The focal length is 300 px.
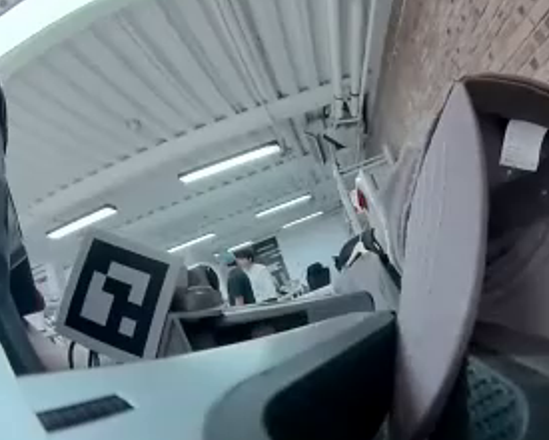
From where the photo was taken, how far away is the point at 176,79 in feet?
8.888

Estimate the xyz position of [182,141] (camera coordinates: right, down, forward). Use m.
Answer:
(-1.115, -0.886, 3.724)

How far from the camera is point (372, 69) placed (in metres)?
2.598

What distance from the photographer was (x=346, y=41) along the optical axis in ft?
7.340

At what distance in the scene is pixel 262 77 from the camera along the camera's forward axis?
9.712 ft

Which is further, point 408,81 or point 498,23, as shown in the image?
point 408,81

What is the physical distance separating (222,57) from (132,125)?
50.98 inches

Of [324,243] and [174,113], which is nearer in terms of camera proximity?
[174,113]

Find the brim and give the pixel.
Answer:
[440, 241]

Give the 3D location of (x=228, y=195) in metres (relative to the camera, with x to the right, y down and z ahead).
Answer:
(-0.733, -0.386, 5.122)

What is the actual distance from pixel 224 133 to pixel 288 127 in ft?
2.970

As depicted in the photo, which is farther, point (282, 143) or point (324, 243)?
point (324, 243)

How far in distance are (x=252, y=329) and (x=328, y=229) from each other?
194.03 inches

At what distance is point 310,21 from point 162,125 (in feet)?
6.416

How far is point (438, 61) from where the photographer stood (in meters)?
1.400

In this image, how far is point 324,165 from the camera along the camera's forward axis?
15.429 ft

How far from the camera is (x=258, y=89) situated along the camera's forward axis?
304.6cm

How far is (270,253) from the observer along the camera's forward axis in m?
5.343
